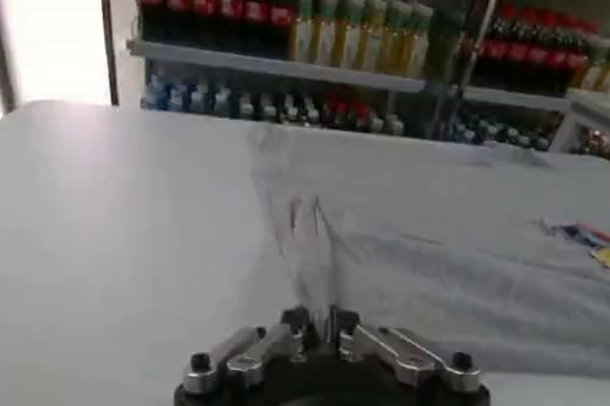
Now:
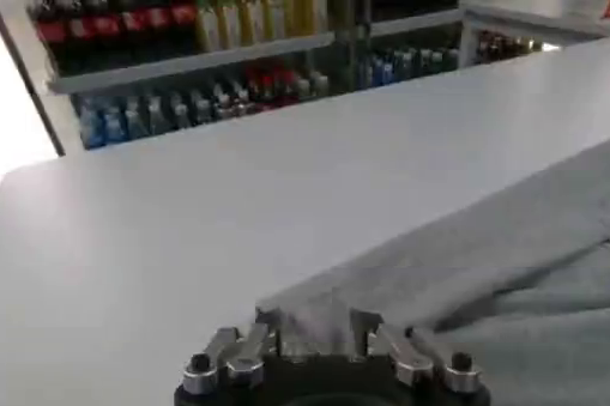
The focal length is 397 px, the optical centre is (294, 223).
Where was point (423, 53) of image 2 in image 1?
[511, 132]
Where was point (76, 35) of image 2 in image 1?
[170, 2]
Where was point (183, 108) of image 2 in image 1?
[250, 108]
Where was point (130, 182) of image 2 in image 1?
[154, 156]
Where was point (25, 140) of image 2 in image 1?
[92, 92]
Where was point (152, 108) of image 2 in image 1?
[220, 97]
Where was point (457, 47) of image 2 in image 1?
[548, 137]
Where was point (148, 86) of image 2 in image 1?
[222, 78]
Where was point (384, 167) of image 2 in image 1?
[463, 240]
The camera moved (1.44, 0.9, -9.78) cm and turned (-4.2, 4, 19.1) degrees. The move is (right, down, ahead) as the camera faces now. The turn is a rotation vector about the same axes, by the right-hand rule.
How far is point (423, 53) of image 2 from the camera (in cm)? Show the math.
Same point in image 1: (511, 132)
Lens distortion: small
Corrected for the turn = (511, 132) rotated by (4.2, -4, -19.1) degrees = (436, 43)
Disparity in x = 436 − 423 = 13 px
Pixels from centre = 436 − 294 = 142 px
Depth = (focal length × move right − pixels from centre × move ahead) / disparity = (397 × 1.44 − 142 × (-9.78)) / 13 = (571.68 − (-1388.76)) / 13 = 1960.44 / 13 = 150.8 cm
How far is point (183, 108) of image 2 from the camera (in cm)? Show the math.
Same point in image 1: (250, 108)
Lens distortion: small
Corrected for the turn = (250, 108) rotated by (4.2, -4, -19.1) degrees = (179, 101)
Disparity in y = 101 − 108 = -7 px, too small to triangulate
Estimated depth ≈ 128.5 cm
